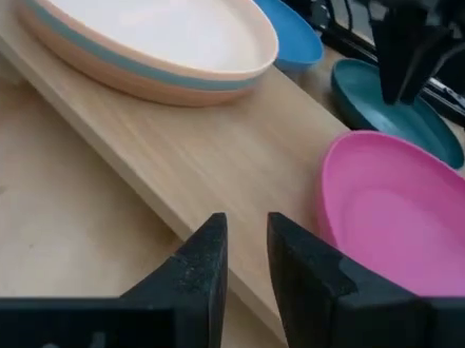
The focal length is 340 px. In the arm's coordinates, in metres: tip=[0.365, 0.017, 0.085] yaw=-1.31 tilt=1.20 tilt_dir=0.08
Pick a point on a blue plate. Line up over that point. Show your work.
Blue plate: pixel (301, 47)
Spot straight below the gripper: (157, 328)
Offset right in the picture ≈ 0.129 m
Offset up in the picture ≈ 0.357 m
Picture right, in the arm's axes = (cos(yaw), sin(yaw)) = (cos(-1.31), sin(-1.31)) = (0.258, -0.966)
Picture up, in the arm's axes = (-sin(yaw), cos(yaw)) = (0.966, 0.258)
Move = offset right × picture right + offset up × picture up = 0.129 × (0.258, -0.966) + 0.357 × (0.966, 0.258) = (0.378, -0.033) m
Target = tip + move = (0.365, 0.017) + (0.378, -0.033) = (0.743, -0.016) m
Distance to move = √(0.378² + (-0.033)²) = 0.379 m
Lined up to begin with (within 0.02 m)? 0.379 ≥ 0.02, so no
